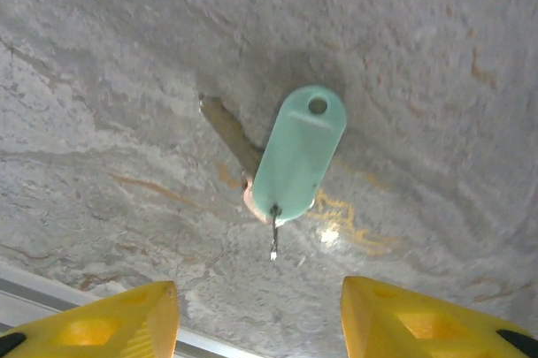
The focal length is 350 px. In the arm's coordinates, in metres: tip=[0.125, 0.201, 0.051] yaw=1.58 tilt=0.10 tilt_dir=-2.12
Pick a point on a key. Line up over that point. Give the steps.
Key: at (299, 161)
Going straight down, the gripper lands at: (266, 221)
Error right in the picture ≈ 0.011 m
Error up in the picture ≈ 0.025 m
Picture right, in the arm's axes = (cos(yaw), sin(yaw)) = (cos(1.58), sin(1.58)) = (-0.009, 1.000)
Picture up, in the arm's axes = (-sin(yaw), cos(yaw)) = (-1.000, -0.009)
Move = error right · picture right + error up · picture up = 0.011 · (-0.009, 1.000) + 0.025 · (-1.000, -0.009) = (-0.025, 0.011) m
Target = tip + move = (0.125, 0.201) + (-0.025, 0.011) = (0.100, 0.212) m
Length of the move = √((-0.025)² + 0.011²) = 0.027 m
Already lined up (within 0.02 m)? 0.027 ≥ 0.02, so no
